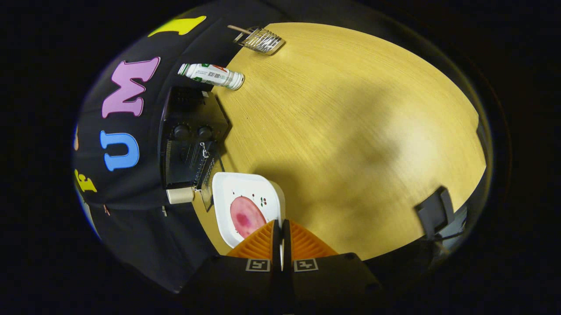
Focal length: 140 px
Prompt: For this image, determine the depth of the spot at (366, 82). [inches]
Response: 6.4 in.

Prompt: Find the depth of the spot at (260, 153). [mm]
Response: 316 mm.

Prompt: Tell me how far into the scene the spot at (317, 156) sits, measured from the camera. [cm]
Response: 23.5 cm.

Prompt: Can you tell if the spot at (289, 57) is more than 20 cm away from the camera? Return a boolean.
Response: True

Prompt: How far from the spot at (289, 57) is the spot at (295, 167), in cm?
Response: 28.4 cm.

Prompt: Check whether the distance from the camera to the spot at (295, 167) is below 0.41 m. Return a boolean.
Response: True

